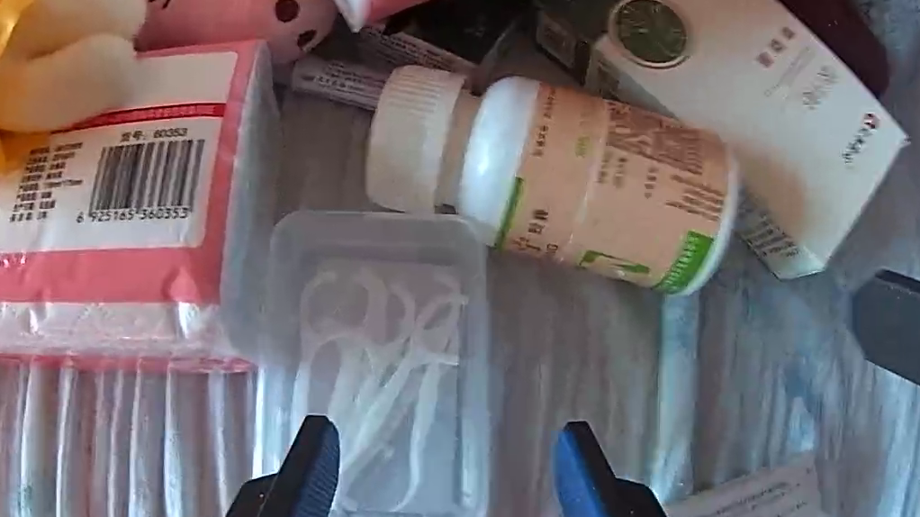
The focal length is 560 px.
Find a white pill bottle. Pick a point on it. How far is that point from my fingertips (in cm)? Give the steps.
Where the fingertips would meet: pixel (442, 434), depth ≈ 13.1 cm
White pill bottle: pixel (560, 175), depth ≈ 13.5 cm
Ahead = object depth - fingertip depth = 13.5 - 13.1 = 0.4 cm
Right of the fingertips ≈ 2.9 cm
Down from the fingertips ≈ -6.3 cm
Distance = √(ahead² + right² + down²) = √(0.4² + 2.9² + (-6.3)²) = 6.9 cm
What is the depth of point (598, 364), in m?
0.153
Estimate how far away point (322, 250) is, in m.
0.154
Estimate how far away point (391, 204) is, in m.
0.156
